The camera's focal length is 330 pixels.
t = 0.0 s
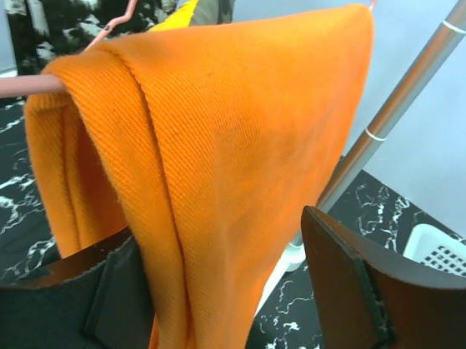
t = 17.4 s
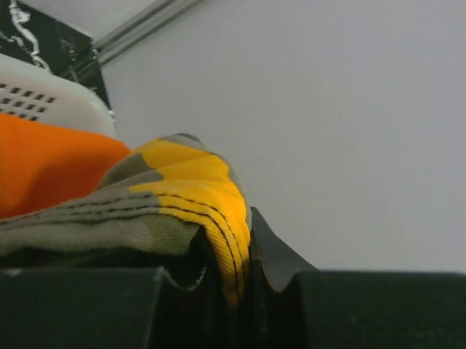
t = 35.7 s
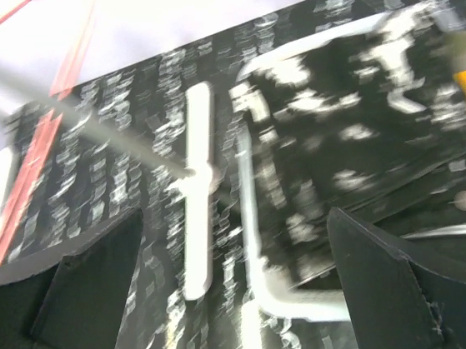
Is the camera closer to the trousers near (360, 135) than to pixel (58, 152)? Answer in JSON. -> {"value": true}
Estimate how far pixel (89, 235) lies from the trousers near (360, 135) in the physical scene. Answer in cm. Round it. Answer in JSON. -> {"value_cm": 31}
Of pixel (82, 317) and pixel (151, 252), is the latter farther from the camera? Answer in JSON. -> {"value": true}
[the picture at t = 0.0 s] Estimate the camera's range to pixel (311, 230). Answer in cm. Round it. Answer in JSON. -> {"value_cm": 13}
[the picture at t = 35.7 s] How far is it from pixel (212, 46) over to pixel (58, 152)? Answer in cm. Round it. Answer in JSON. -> {"value_cm": 44}
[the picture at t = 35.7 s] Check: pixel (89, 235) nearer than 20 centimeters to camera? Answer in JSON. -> {"value": true}
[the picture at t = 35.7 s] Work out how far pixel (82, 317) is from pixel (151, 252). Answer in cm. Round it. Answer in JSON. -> {"value_cm": 50}
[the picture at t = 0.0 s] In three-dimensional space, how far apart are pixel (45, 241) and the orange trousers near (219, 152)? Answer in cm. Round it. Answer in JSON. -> {"value_cm": 40}
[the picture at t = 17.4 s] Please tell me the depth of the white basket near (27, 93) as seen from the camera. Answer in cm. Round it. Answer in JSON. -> {"value_cm": 27}
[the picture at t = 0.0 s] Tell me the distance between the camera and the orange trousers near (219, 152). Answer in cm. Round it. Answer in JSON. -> {"value_cm": 11}
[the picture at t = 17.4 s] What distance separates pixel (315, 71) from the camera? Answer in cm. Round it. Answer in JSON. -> {"value_cm": 41}
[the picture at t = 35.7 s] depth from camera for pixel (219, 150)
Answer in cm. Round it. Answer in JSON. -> {"value_cm": 58}
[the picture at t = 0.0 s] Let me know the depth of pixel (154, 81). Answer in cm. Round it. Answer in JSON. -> {"value_cm": 9}
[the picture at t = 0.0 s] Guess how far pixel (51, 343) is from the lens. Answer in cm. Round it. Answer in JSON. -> {"value_cm": 6}
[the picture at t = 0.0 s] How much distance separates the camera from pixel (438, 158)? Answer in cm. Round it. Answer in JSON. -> {"value_cm": 63}
